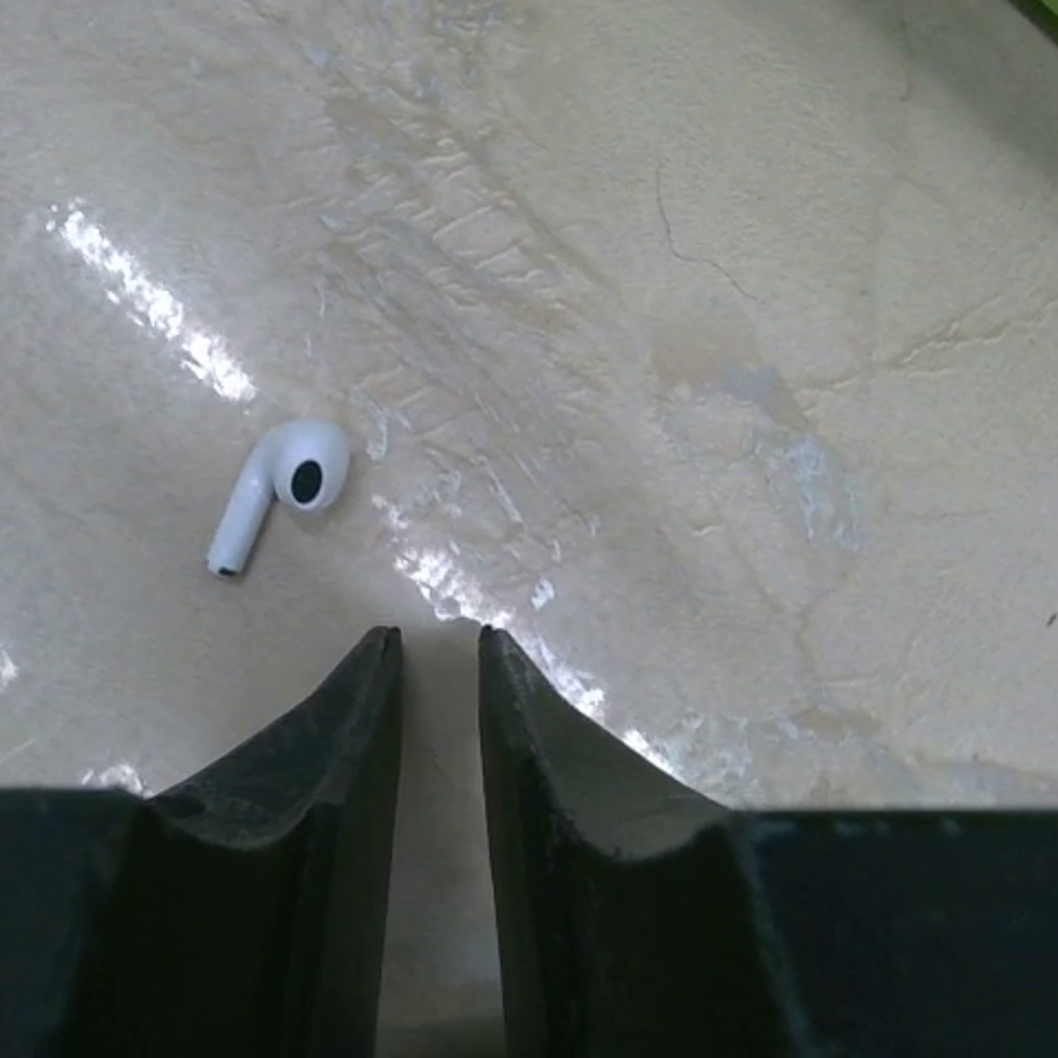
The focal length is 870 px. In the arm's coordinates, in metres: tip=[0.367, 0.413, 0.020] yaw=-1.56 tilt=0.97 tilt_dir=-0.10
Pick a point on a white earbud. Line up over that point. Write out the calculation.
White earbud: pixel (300, 461)
Spot straight below the gripper: (430, 645)
Error right in the picture ≈ -0.024 m
Error up in the picture ≈ 0.031 m
Picture right, in the arm's axes = (cos(yaw), sin(yaw)) = (cos(-1.56), sin(-1.56)) = (0.011, -1.000)
Picture up, in the arm's axes = (-sin(yaw), cos(yaw)) = (1.000, 0.011)
Move = error right × picture right + error up × picture up = -0.024 × (0.011, -1.000) + 0.031 × (1.000, 0.011) = (0.031, 0.024) m
Goal = tip + move = (0.367, 0.413) + (0.031, 0.024) = (0.398, 0.437) m
Length of the move = √(0.031² + 0.024²) = 0.039 m
Already lined up (within 0.02 m)? 0.039 ≥ 0.02, so no
